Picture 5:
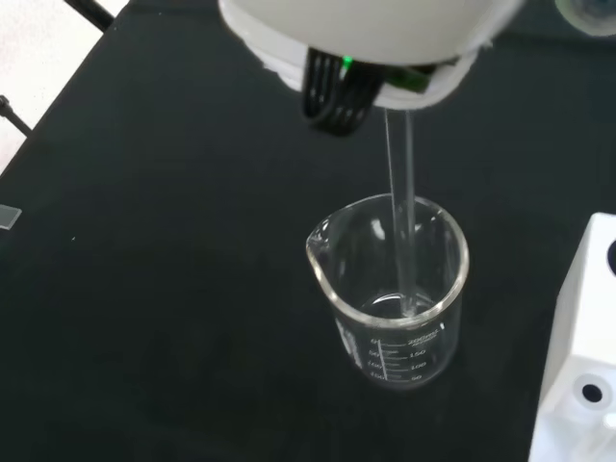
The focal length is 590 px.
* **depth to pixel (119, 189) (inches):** 17.4
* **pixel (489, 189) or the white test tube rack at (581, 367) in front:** white test tube rack at (581, 367)
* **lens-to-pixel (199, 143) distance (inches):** 17.9
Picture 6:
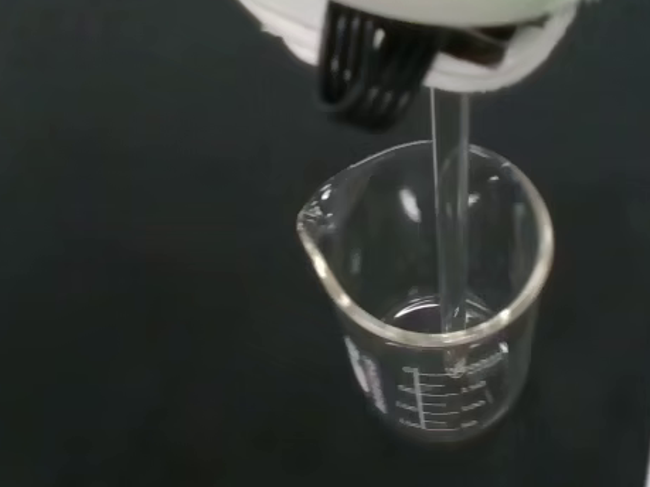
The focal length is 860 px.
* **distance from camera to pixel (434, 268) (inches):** 12.6
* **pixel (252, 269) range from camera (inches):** 14.3
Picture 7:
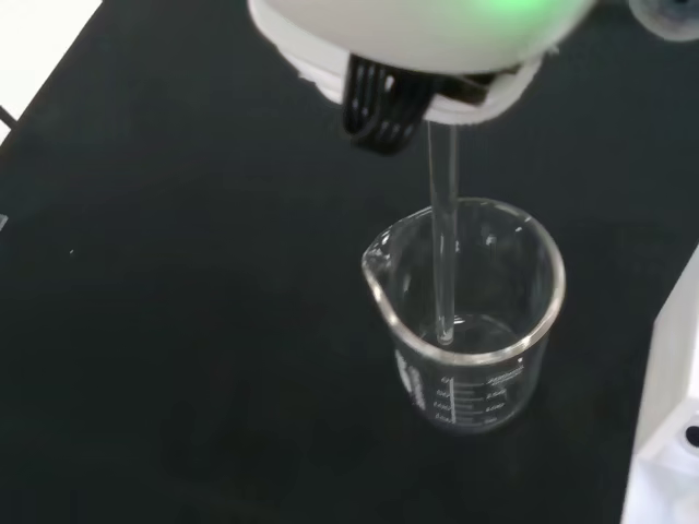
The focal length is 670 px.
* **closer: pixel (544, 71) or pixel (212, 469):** pixel (212, 469)
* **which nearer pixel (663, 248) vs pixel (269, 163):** pixel (663, 248)
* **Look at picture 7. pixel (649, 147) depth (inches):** 14.8
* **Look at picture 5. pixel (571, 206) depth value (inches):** 14.6
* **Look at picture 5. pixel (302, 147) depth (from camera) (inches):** 17.2
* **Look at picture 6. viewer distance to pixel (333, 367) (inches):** 13.2
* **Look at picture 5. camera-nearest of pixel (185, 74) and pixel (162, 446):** pixel (162, 446)
